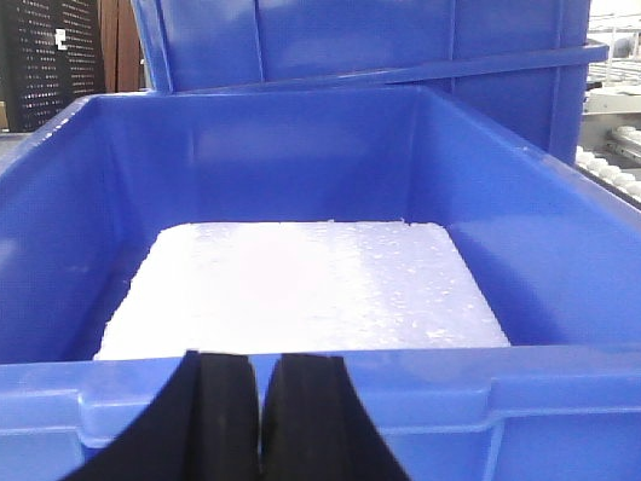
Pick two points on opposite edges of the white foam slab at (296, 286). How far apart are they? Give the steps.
True size: about 24.3 cm
Edge pixels: (127, 292), (474, 281)
Apparent size = sqrt((474 - 127)^2 + (292 - 281)^2) = 347 px
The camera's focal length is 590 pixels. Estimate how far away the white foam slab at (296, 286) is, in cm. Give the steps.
Depth = focal length * true size / apparent size = 590 * 24.3 / 347 = 41.3 cm
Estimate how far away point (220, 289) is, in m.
0.418
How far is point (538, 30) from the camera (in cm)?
58.5
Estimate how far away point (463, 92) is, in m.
0.608
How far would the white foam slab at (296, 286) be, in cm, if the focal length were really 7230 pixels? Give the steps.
Depth = focal length * true size / apparent size = 7230 * 24.3 / 347 = 506.3 cm
